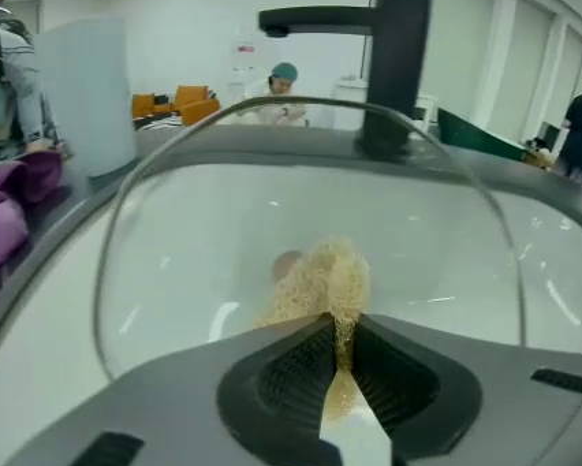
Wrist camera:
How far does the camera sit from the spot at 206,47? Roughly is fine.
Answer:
2.0 metres
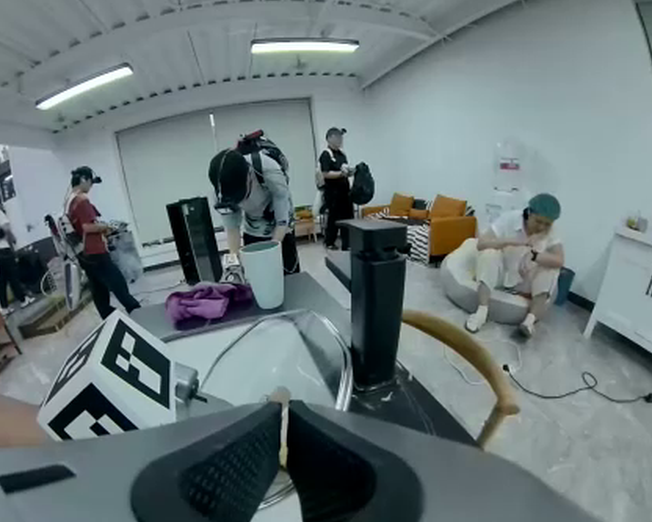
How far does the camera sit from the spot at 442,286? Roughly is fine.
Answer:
2.0 metres
